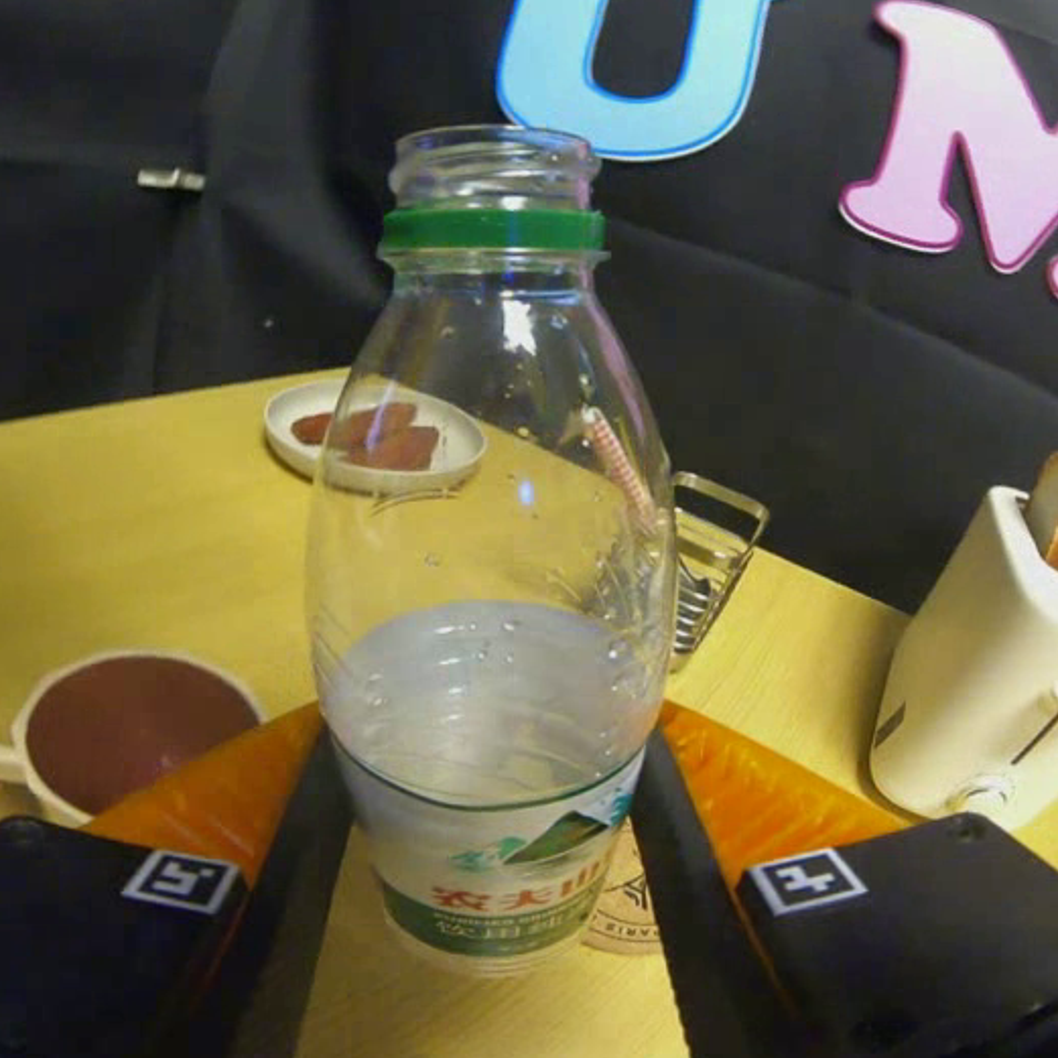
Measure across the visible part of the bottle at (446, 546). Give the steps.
Physical span: about 5.8 cm
Opposite edges: (308, 538), (675, 561)
Span in pixels = sqrt((675 - 308)^2 + (561 - 538)^2) = 368 px
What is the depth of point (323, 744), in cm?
12.0
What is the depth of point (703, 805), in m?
0.10
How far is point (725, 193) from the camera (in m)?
0.55
